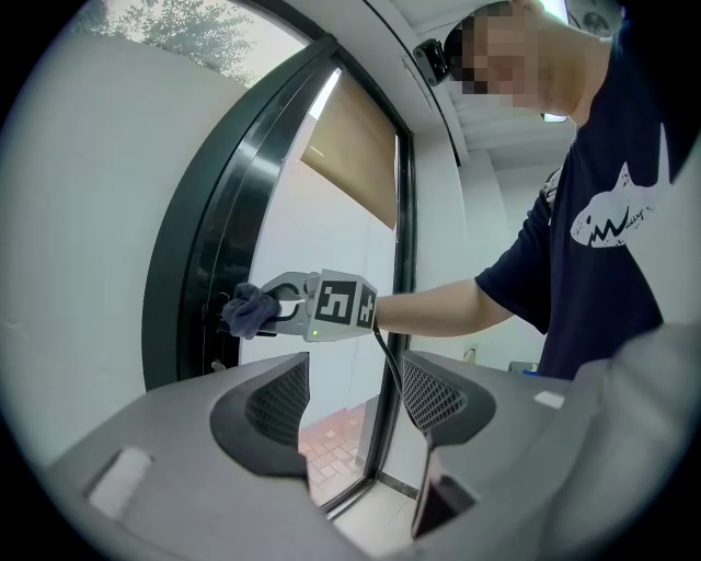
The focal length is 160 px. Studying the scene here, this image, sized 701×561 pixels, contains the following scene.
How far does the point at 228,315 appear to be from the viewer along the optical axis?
0.196 m

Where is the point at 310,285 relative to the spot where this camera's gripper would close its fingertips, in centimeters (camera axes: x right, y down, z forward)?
(-6.3, -4.5, 10.1)

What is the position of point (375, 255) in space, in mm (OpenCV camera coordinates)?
(99, -101, 712)

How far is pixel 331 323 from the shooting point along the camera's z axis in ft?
0.573

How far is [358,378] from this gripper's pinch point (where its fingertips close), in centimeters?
64.7

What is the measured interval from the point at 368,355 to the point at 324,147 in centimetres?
83.8

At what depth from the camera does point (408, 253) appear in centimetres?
90.5

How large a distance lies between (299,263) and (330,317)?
0.303 m

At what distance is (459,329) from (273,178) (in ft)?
1.719

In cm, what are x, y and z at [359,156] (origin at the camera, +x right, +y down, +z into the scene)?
(3.1, -52.9, 61.5)

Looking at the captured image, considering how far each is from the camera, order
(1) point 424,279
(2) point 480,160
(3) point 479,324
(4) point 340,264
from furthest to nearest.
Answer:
(2) point 480,160, (1) point 424,279, (4) point 340,264, (3) point 479,324

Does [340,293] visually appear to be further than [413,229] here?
No

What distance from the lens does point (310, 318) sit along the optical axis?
0.193 meters

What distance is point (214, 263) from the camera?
10.63 inches

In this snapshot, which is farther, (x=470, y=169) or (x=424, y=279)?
(x=470, y=169)

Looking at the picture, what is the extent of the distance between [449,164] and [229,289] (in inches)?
53.41

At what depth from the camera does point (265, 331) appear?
0.225 meters

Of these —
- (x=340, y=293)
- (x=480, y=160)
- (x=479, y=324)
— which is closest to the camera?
(x=340, y=293)

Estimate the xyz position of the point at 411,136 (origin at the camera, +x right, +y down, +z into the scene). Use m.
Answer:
(0.473, -1.151, 1.047)

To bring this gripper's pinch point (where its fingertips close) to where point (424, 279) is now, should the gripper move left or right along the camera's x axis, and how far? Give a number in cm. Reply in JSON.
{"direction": "right", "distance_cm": 39.3}

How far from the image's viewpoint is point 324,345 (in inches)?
20.03

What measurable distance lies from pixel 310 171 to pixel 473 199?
1486 millimetres

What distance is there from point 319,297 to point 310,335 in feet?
0.150

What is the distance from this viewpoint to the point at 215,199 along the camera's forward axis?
0.847 feet

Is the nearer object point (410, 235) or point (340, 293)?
point (340, 293)

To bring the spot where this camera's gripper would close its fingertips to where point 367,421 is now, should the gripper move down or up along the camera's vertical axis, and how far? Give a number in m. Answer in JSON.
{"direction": "down", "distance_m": 0.730}

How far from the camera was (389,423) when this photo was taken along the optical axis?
775mm
